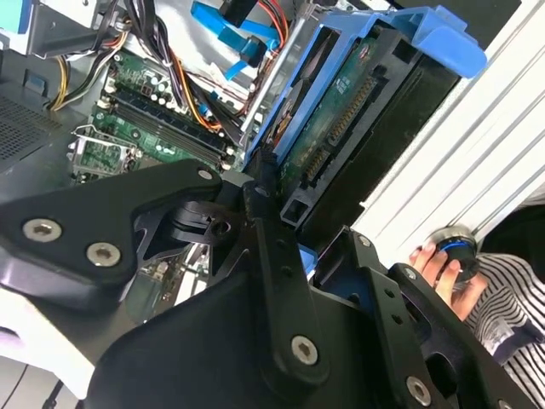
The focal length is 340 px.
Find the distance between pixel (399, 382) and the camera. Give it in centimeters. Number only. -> 6.8
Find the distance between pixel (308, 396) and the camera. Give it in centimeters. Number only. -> 6.2
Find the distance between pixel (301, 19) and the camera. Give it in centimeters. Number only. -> 21.8
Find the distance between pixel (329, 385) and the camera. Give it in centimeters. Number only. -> 6.8
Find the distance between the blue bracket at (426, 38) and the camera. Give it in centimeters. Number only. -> 9.3
